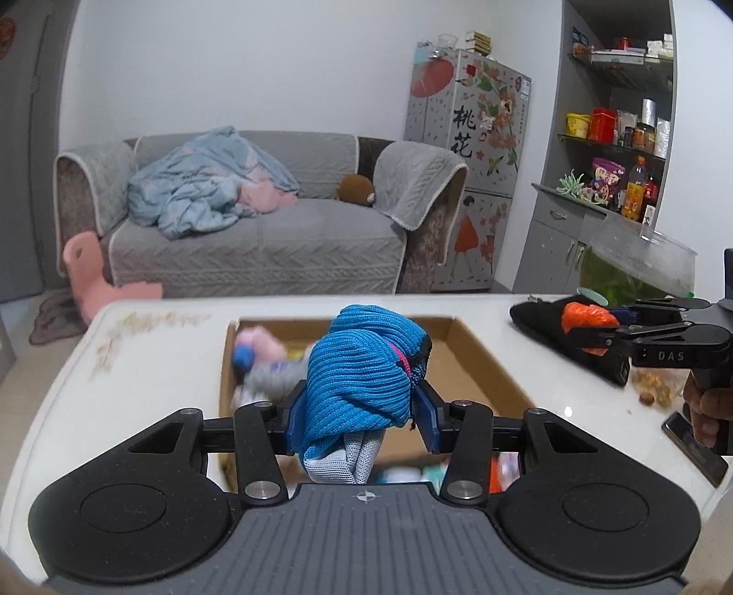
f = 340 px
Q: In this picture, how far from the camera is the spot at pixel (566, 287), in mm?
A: About 1411 mm from the camera.
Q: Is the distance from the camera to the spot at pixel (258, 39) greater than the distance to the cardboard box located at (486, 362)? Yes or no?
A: Yes
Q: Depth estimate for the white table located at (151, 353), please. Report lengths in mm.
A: Around 405 mm.
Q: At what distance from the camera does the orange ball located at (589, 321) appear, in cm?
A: Depth: 23.1 cm.
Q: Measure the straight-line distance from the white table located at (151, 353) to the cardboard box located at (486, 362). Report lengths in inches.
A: 17.8 in
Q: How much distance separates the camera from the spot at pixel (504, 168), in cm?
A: The camera is 158.0 cm from the spot at pixel (504, 168).
